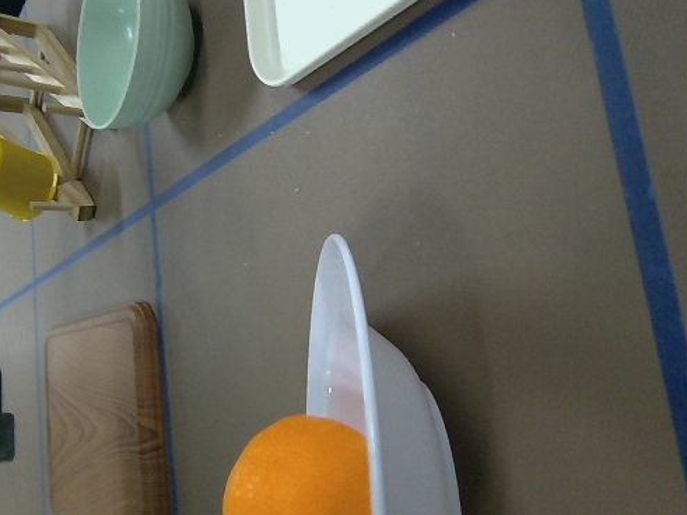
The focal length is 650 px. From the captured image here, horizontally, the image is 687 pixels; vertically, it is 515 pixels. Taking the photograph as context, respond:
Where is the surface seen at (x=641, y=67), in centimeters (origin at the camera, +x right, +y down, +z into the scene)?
(9.8, -6.3, 21.4)

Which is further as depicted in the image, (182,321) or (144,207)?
(144,207)

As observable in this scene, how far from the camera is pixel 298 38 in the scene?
0.361 metres

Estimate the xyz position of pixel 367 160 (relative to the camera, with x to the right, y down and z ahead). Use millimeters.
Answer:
(12, -49, 321)

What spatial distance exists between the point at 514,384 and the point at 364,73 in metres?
0.167

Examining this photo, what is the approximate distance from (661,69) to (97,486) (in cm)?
57.0

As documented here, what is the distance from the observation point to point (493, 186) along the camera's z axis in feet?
0.855

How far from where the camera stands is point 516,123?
0.826 ft

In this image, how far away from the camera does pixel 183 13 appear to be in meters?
0.442

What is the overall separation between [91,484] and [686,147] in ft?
1.899

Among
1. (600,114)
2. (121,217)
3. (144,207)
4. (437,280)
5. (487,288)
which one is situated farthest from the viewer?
(121,217)

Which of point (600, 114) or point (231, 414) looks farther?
point (231, 414)

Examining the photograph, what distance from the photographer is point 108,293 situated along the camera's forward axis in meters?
0.617

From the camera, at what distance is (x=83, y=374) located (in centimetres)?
62.7

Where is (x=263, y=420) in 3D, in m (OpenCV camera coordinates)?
(-0.049, 0.099, 0.397)

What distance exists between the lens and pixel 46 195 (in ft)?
2.144

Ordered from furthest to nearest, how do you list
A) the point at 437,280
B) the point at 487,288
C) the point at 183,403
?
the point at 183,403 > the point at 437,280 > the point at 487,288

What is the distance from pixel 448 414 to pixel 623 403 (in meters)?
0.077

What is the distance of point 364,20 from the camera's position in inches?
11.81

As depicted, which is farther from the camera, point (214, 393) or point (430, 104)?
point (214, 393)

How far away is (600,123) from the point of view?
0.737ft

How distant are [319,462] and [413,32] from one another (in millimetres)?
193
